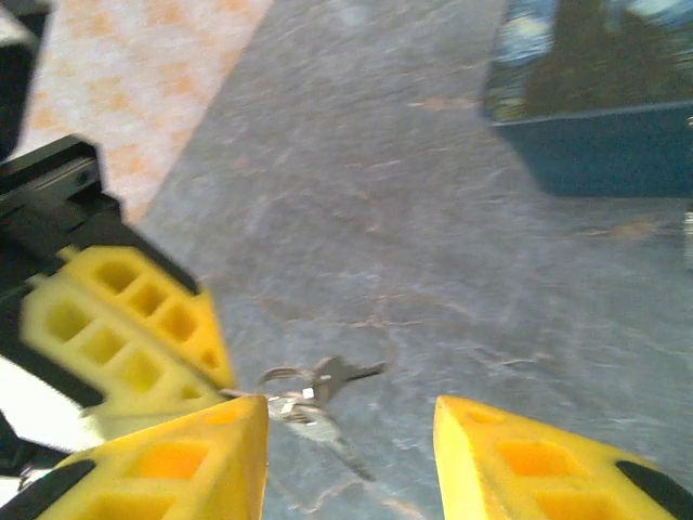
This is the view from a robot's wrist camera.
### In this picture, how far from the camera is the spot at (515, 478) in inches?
2.4

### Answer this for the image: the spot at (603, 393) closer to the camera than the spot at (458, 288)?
Yes

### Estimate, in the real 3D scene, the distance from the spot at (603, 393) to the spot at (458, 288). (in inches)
3.5

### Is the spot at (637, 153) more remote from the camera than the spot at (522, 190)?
No

